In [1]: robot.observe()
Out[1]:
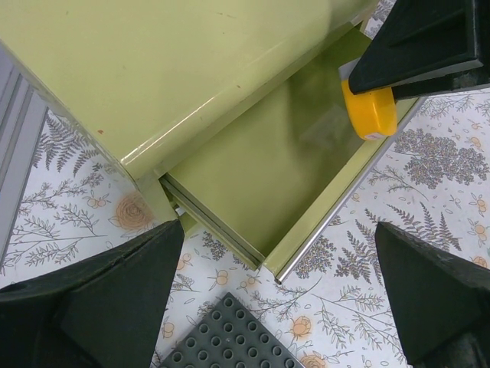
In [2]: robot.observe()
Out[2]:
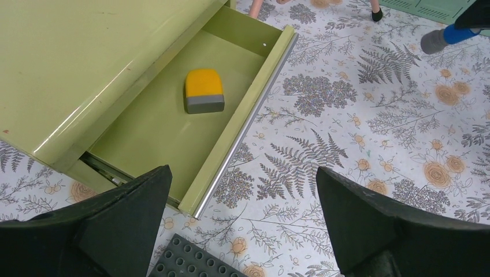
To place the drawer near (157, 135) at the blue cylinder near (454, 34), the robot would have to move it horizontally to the right in the image.
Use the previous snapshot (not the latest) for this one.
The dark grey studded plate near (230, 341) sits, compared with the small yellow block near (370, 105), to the left in the photo.
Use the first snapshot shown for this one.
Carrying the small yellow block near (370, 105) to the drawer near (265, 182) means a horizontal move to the left in the frame.
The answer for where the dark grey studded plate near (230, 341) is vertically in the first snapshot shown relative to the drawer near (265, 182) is down.
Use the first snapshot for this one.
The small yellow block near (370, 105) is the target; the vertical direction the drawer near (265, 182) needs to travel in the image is up.
